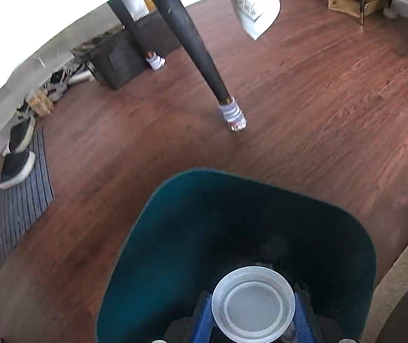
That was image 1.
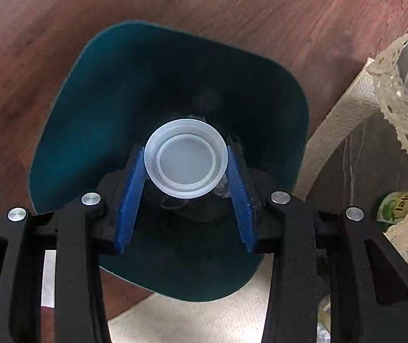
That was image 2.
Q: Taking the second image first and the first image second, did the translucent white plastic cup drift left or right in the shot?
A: right
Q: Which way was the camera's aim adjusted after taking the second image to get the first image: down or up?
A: up
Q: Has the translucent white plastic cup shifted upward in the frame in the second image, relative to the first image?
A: yes
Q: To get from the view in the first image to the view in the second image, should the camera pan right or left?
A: right
